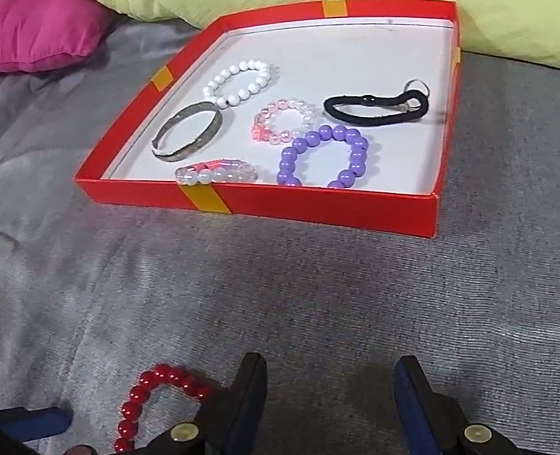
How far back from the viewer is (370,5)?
1.047 feet

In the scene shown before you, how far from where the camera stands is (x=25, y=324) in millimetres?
209

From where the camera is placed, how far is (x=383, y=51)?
287 mm

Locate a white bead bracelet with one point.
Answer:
[238,83]

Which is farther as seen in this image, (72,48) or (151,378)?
(72,48)

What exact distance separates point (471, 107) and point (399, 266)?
154 millimetres

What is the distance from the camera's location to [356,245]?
0.598 ft

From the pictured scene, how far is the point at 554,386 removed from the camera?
0.113 meters

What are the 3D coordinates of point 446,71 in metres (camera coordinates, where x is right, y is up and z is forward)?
(0.124, 0.125, 0.250)

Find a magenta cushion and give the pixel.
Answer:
(26,23)

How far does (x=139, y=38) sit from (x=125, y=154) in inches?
12.58

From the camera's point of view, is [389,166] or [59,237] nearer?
[389,166]

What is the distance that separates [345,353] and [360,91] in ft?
0.624

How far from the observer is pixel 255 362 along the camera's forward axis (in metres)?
0.111

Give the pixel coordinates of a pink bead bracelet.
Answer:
(284,121)

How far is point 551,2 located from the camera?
0.228m

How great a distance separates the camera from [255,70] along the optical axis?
0.322m

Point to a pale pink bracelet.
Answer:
(216, 173)

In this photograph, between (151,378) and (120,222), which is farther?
(120,222)

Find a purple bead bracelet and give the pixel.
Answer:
[324,158]

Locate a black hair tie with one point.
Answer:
(374,107)

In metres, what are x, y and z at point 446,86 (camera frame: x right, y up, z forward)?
(0.118, 0.107, 0.238)

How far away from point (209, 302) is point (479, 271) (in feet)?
0.441
